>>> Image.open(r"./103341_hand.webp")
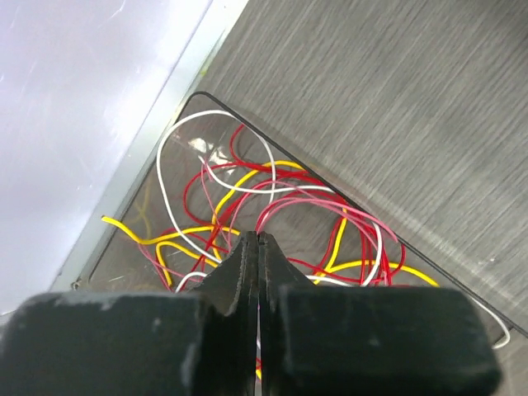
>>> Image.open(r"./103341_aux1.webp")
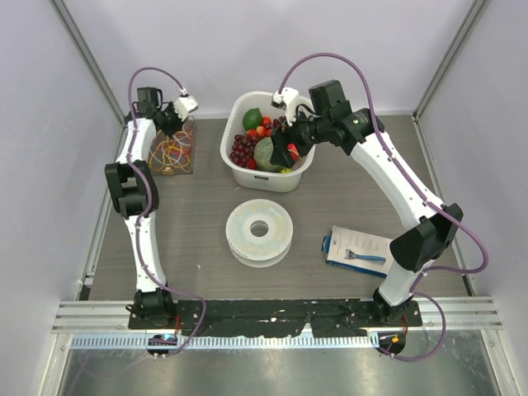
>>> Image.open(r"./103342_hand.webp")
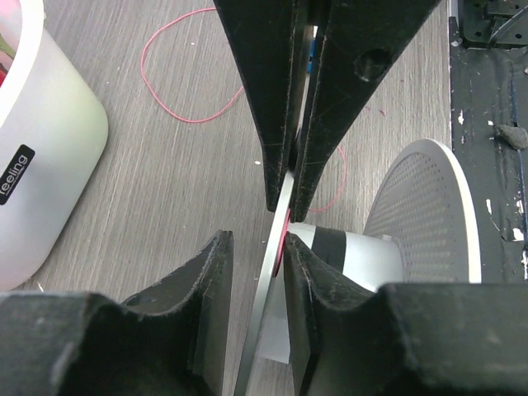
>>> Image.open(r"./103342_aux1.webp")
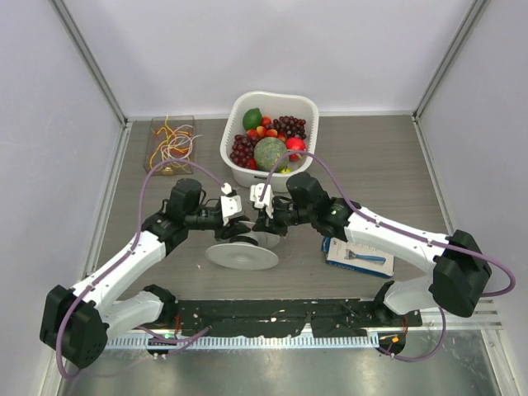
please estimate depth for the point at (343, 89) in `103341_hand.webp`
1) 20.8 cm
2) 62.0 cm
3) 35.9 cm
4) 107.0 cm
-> 1) 20.8 cm
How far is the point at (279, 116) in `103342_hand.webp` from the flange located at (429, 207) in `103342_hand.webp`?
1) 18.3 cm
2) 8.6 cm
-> 2) 8.6 cm
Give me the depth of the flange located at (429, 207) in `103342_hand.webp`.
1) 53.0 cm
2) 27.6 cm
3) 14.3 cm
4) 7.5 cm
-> 3) 14.3 cm
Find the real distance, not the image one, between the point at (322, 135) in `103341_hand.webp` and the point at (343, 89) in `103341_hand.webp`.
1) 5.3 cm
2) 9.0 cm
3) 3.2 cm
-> 3) 3.2 cm
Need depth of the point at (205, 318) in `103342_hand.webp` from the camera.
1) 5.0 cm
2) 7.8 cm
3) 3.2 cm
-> 2) 7.8 cm
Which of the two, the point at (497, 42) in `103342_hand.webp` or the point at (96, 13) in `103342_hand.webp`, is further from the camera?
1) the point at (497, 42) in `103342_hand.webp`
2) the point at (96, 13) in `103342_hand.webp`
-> 2) the point at (96, 13) in `103342_hand.webp`
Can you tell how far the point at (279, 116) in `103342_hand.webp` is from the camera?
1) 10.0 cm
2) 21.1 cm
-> 1) 10.0 cm
